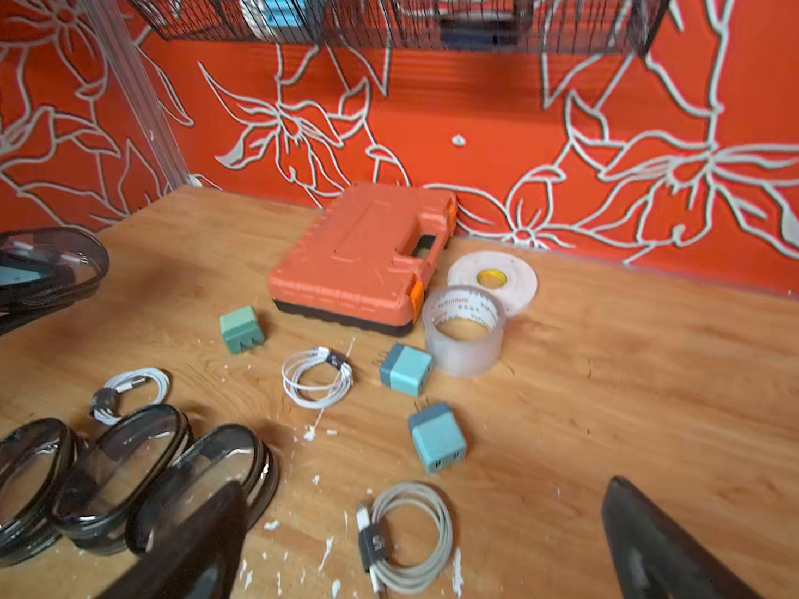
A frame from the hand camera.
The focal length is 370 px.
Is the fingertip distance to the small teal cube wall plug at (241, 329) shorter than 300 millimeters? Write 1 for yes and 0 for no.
0
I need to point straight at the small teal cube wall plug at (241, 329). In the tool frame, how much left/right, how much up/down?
left: 224 millimeters / down: 144 millimeters
